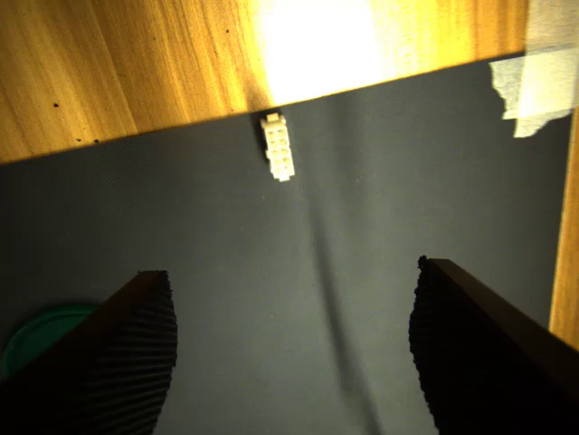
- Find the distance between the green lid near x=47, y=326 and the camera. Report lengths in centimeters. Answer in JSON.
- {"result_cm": 29.1}
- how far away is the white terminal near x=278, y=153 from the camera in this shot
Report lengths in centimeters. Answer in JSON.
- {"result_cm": 26.2}
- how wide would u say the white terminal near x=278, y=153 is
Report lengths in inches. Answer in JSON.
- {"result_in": 0.4}
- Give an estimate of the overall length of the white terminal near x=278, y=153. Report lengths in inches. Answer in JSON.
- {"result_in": 1.3}
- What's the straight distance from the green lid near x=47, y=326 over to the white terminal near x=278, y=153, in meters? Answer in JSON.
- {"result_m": 0.153}
